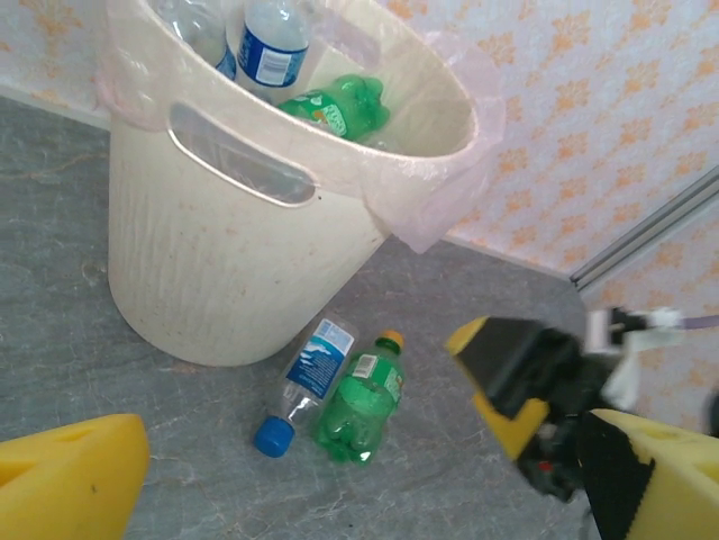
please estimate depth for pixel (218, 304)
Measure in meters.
The distance from the camera to pixel (218, 304) is 0.346 m.
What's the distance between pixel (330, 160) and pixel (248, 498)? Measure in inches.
As the crow flies, pixel (330, 160) to pixel (248, 498) is 12.0 in.
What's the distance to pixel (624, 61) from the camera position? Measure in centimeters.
Along the camera's viewing axis, pixel (624, 61) is 59.6 cm out.
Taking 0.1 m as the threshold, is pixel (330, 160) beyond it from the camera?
yes
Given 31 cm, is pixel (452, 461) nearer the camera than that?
no
